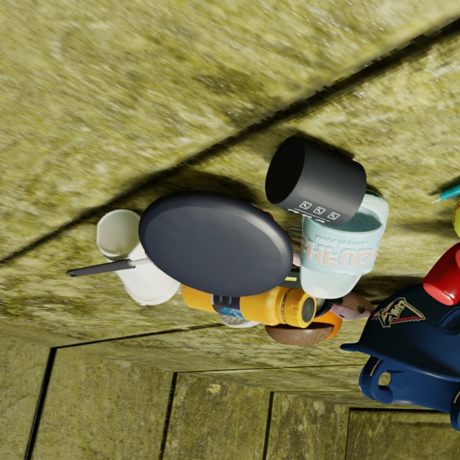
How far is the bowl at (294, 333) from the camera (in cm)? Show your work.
Edges: (266, 332), (333, 328)
Actual span across the line of sight ≈ 11.3 cm
Span in pixels = √((333 - 266)² + (332 - 328)²) = 67 px
Focal length ≈ 630 px
Depth = focal length · actual span / span in pixels = 630 · 11.3 / 67 = 106.3 cm
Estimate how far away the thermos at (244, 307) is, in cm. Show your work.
Edges: (182, 298), (316, 307)
Actual span across the line of sight ≈ 22.6 cm
Span in pixels = √((316 - 182)² + (307 - 298)²) = 134 px
Depth = focal length · actual span / span in pixels = 630 · 22.6 / 134 = 106.3 cm
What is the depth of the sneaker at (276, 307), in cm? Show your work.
Edges: (210, 300), (328, 309)
Actual span across the line of sight ≈ 21.6 cm
Span in pixels = √((328 - 210)² + (309 - 300)²) = 118 px
Depth = focal length · actual span / span in pixels = 630 · 21.6 / 118 = 115.3 cm
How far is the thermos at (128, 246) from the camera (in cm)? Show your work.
Edges: (107, 213), (161, 303)
Actual span across the line of sight ≈ 16.2 cm
Span in pixels = √((161 - 107)² + (303 - 213)²) = 105 px
Depth = focal length · actual span / span in pixels = 630 · 16.2 / 105 = 97.2 cm
